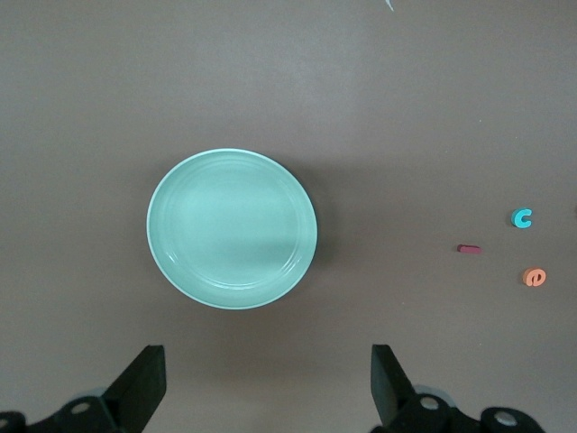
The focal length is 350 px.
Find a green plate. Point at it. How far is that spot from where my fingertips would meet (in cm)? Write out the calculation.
Where the fingertips would meet: at (269, 352), depth: about 16.4 cm
Green plate: at (231, 221), depth: about 42.8 cm
Forward = object depth - fingertip depth = 42.8 - 16.4 = 26.4 cm
Right of the fingertips: about -6.3 cm
Down from the fingertips: about -6.1 cm
Distance = sqrt(forward^2 + right^2 + down^2) = sqrt(26.4^2 + (-6.3)^2 + (-6.1)^2) = 27.8 cm
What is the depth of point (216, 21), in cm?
36.9
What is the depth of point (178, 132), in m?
0.402
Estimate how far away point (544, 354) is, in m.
0.495
